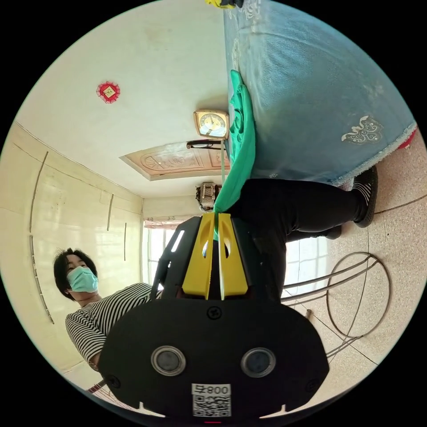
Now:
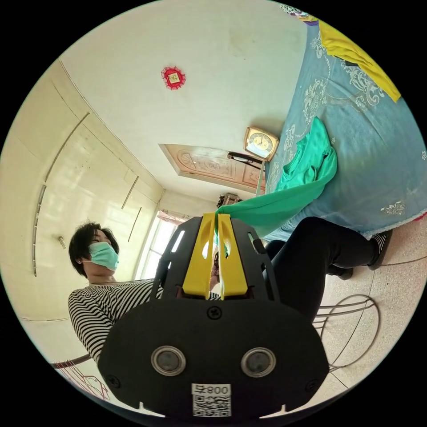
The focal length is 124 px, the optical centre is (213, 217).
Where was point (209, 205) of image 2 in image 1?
[190, 200]
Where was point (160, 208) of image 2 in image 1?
[144, 217]
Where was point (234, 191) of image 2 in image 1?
[208, 178]
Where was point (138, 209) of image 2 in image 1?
[123, 226]
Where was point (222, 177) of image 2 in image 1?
[192, 169]
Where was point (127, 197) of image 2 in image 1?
[109, 217]
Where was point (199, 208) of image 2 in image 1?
[182, 206]
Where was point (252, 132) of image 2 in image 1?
[200, 115]
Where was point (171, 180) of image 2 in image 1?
[145, 188]
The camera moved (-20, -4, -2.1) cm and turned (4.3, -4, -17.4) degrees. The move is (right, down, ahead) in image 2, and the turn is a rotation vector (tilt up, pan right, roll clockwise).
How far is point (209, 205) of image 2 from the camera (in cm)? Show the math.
Match in image 1: (190, 200)
Lens distortion: small
Corrected for the turn = (190, 200) rotated by (-4.3, 4, 17.4) degrees = (204, 205)
Disparity in x = 204 - 209 = -5 px, too small to triangulate
Depth by eye ≈ 420.6 cm
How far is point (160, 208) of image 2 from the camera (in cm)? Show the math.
Match in image 1: (144, 217)
Lens distortion: too large to triangulate
Depth by eye ≈ 445.5 cm
